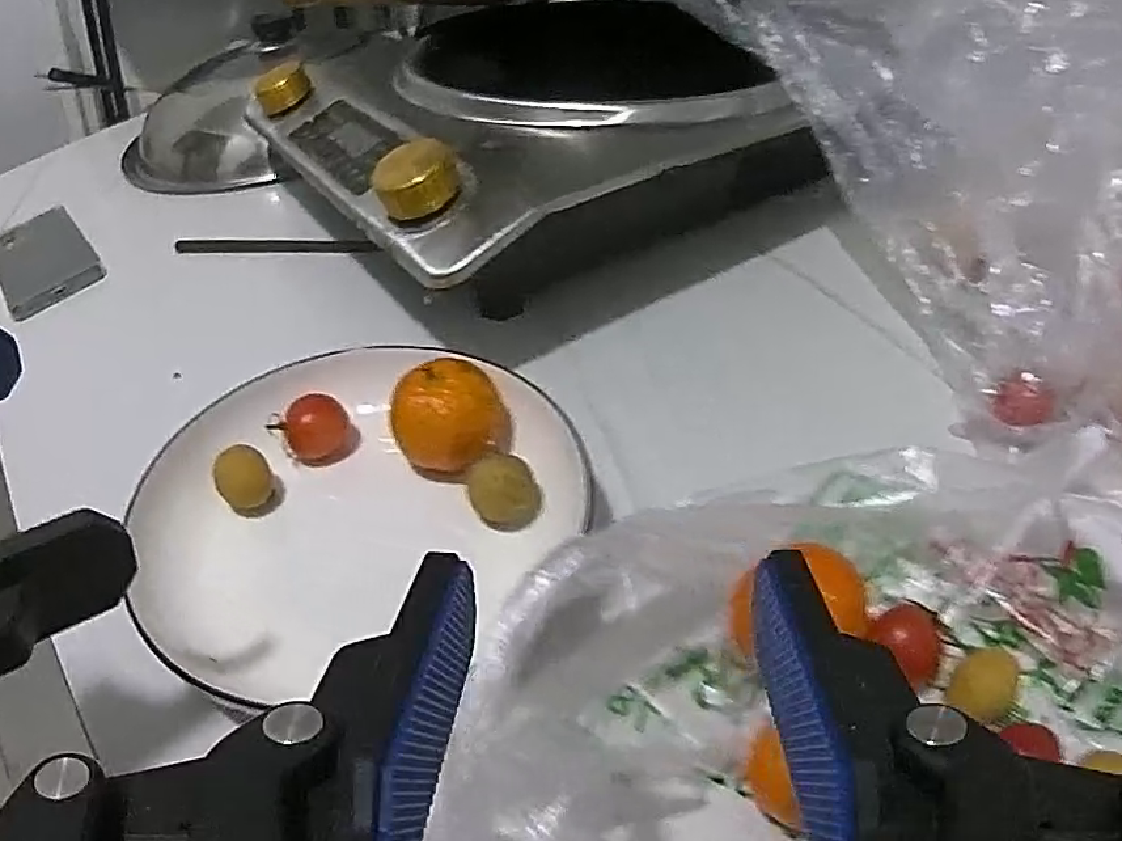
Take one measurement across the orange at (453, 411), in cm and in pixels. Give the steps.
Actual span ≈ 4.4 cm
Edge pixels: (397, 443), (496, 387)
Apparent span = √((496 - 397)² + (443 - 387)²) = 114 px
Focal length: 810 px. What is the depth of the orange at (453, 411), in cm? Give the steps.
Distance = focal length · actual span / apparent span = 810 · 4.4 / 114 = 31.3 cm
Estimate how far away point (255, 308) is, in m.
0.432
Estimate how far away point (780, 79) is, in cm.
43.3
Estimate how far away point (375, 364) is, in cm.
34.0
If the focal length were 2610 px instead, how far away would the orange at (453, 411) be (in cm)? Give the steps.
Distance = focal length · actual span / apparent span = 2610 · 4.4 / 114 = 100.7 cm
